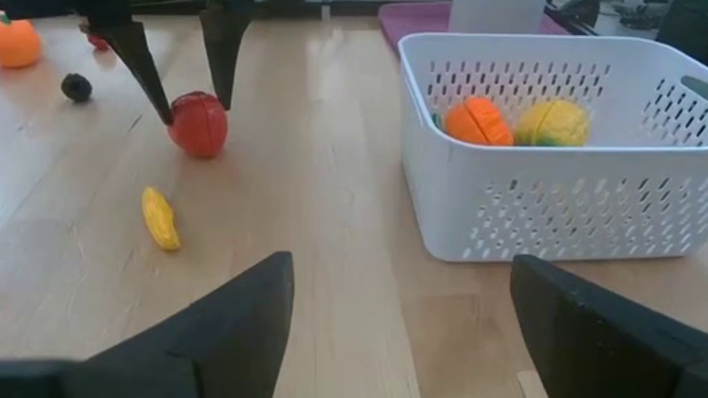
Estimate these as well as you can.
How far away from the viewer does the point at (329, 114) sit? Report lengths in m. about 0.402 m
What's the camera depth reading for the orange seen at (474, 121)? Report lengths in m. about 0.303 m
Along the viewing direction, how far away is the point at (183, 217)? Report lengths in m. about 0.288 m
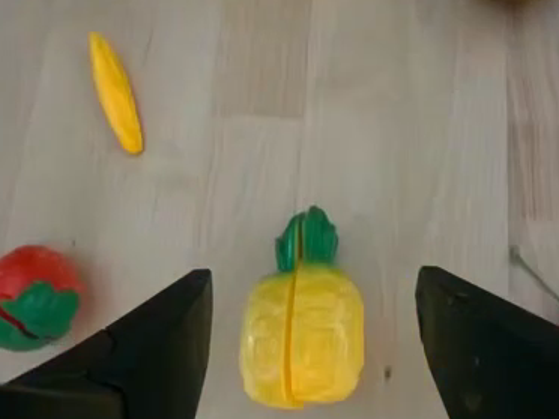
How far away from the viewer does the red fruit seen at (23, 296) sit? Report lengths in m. about 0.184 m
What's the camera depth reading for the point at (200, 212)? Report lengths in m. about 0.226 m
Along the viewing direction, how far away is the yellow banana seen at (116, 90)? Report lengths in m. about 0.232 m
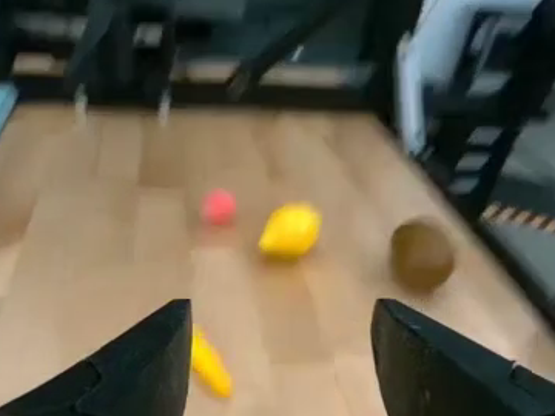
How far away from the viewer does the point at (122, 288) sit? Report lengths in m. about 0.375 m
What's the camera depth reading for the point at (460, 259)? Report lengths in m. about 0.476 m
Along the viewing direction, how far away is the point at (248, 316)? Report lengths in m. about 0.371 m
